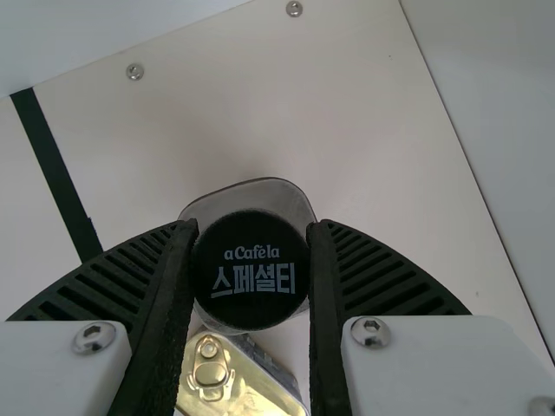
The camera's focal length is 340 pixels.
How much distance lies between the surface at 523,306 and the surface at 247,313, point to point? Reply in plain English.
=> Somewhere around 283 mm.
How much distance lies between the surface at 108,197 and the surface at 276,389, point to point? Reply in plain English.
=> Somewhere around 190 mm.
How much distance lies between the surface at 453,170 and the surface at 44,142, point to point? Reply in plain English.
=> Somewhere around 332 mm.
the surface at 523,306 further from lens than the surface at 17,21
(Y/N)
=> Y
